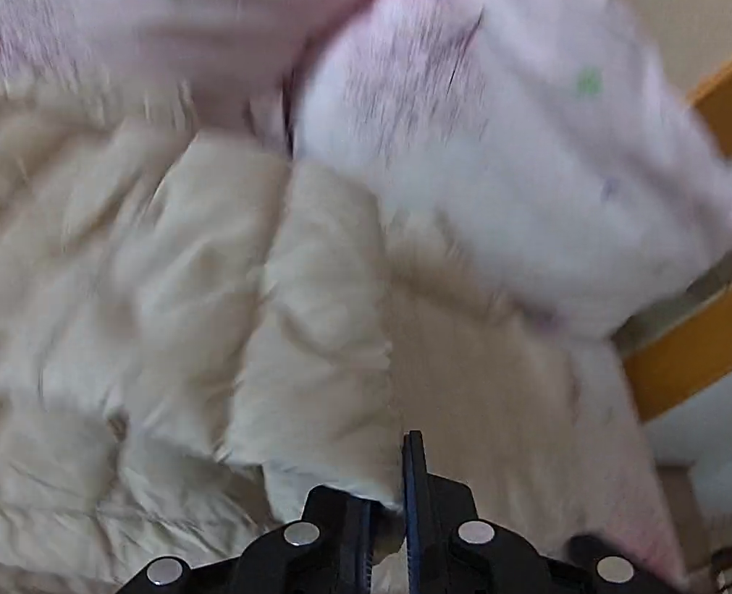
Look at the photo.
### Please verify whether the lens is less than 0.2 m from the surface at 707,17.
nope

### What is the distance between the camera and the surface at 163,17?
0.225 m

### the depth at the surface at 384,105?
0.320 m

### Estimate depth: the surface at 585,85.
0.277 m

### What's the depth to the surface at 715,250?
0.408 m

### Say the depth of the surface at 77,265.
0.141 m

### i need the depth for the surface at 718,226
0.378 m

### Tell me how far it is between the surface at 384,105 and the surface at 163,17.
0.177 m

